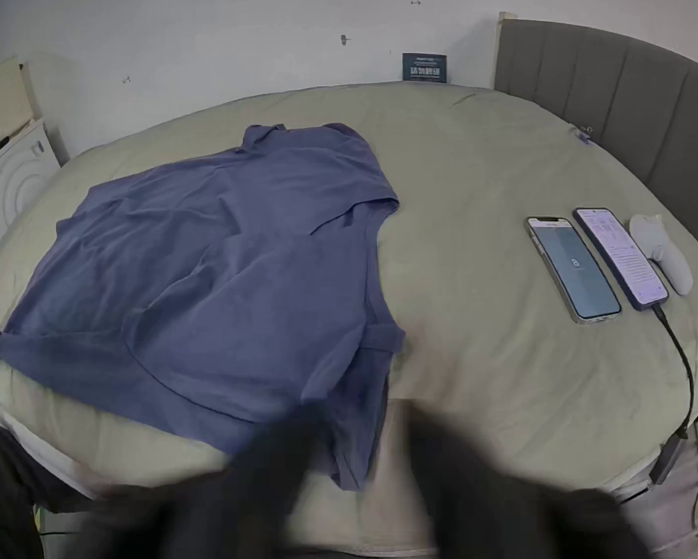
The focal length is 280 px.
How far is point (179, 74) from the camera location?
811 mm

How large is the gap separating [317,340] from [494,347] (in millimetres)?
134

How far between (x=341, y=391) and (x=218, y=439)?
0.083 m

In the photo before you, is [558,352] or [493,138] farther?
[493,138]

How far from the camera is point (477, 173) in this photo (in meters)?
0.344

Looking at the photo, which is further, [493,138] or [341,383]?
[493,138]

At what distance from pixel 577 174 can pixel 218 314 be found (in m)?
0.525

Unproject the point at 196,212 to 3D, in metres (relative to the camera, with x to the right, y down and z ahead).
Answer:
(-0.198, -0.087, 0.322)

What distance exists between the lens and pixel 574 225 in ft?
0.886

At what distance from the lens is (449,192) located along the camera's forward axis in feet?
1.044

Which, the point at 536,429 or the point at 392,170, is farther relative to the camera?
the point at 392,170

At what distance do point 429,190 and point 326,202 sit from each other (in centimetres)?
12.6

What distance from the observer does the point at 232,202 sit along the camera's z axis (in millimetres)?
322

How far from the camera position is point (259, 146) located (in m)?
0.407

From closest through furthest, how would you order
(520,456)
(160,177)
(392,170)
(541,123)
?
(520,456) → (392,170) → (160,177) → (541,123)

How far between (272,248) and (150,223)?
0.213 metres

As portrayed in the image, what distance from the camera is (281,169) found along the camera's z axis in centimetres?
36.5

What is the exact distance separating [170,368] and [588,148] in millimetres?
708

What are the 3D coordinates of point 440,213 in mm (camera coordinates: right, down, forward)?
(101, -74, 294)

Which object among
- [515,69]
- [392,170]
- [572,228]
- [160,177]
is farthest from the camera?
[515,69]

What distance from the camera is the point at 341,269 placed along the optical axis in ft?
0.811

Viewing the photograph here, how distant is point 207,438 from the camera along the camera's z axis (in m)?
0.143

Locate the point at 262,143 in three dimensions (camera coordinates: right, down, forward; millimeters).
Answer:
(-144, -220, 409)
